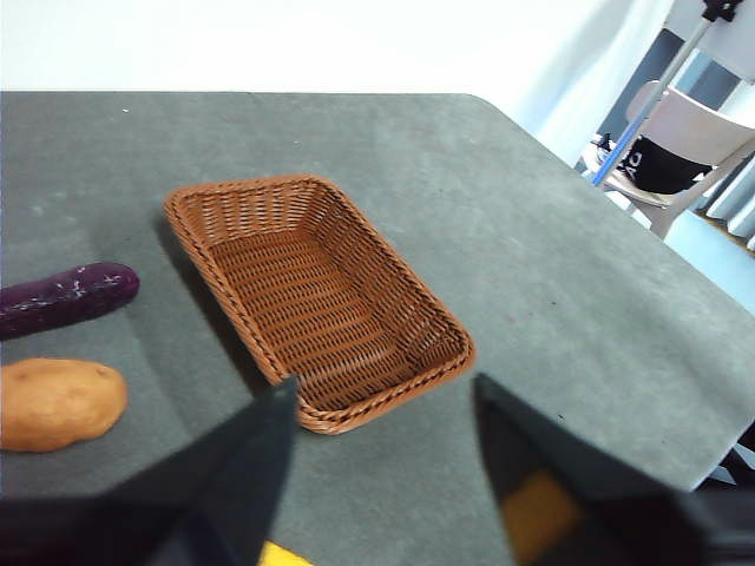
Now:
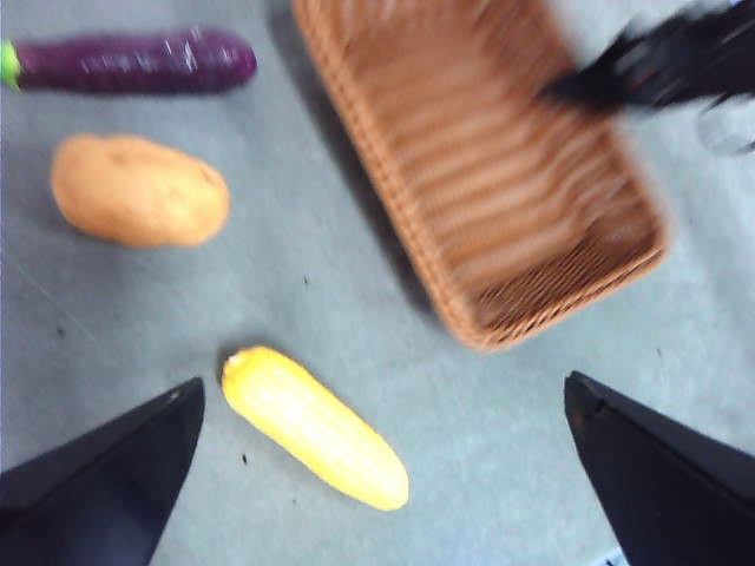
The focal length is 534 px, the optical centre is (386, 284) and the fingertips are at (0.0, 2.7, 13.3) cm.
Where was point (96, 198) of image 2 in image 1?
[6, 414]
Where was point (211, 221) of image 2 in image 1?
[111, 408]
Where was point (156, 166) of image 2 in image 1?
[54, 374]
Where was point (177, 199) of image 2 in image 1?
[76, 396]
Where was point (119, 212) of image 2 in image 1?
[25, 420]
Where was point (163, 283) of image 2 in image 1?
[79, 478]
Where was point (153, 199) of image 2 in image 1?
[55, 401]
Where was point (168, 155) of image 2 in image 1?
[64, 363]
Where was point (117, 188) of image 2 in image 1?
[22, 399]
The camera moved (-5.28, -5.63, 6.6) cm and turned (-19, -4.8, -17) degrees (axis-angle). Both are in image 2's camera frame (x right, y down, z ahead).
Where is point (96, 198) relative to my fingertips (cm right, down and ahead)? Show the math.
Match in image 1: (6, 414)
Lens distortion: small
Without the rotation = (6, 414) rotated by (19, 4.8, 17) degrees = (72, 130)
Disparity in y = 130 − 198 = -68 px
Pixels from centre = 130 − 284 = -154 px
Depth = (focal length × move down − pixels from centre × move ahead) ÷ disparity = (534 × (-5.63) − (-154) × 6.6) ÷ (-68) = (-3006.42 − (-1016.4)) ÷ (-68) = -1990.02 ÷ (-68) = 29.3 cm
Right of the camera = (x − centre x) × depth ÷ focal length = (96 − 386) × 29.3 ÷ 534 = -15.9 cm
Down from the camera = (y − centre y) × depth ÷ focal length = (198 − 284) × 29.3 ÷ 534 = -4.7 cm
From the fingertips = (right, down, depth) − fingertips = (-15.9, -4.7, 29.3) − (0.0, 2.7, 13.3) = (-15.9, -7.4, 16.0) cm
Between the fingers? no
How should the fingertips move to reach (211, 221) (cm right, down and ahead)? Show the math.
Match in image 1: (111, 408)
Lens distortion: small
Without the rotation = (111, 408) rotated by (19, 4.8, 17) degrees = (167, 154)
Disparity in y = 154 − 221 = -67 px
Pixels from centre = 154 − 284 = -130 px
Depth = (focal length × move down − pixels from centre × move ahead) ÷ disparity = (534 × (-5.63) − (-130) × 6.6) ÷ (-67) = (-3006.42 − (-858)) ÷ (-67) = -2148.42 ÷ (-67) = 32.1 cm
Right of the camera = (x − centre x) × depth ÷ focal length = (211 − 386) × 32.1 ÷ 534 = -10.5 cm
Down from the camera = (y − centre y) × depth ÷ focal length = (221 − 284) × 32.1 ÷ 534 = -3.8 cm
From the fingertips = (right, down, depth) − fingertips = (-10.5, -3.8, 32.1) − (0.0, 2.7, 13.3) = (-10.5, -6.5, 18.8) cm
Between the fingers? no
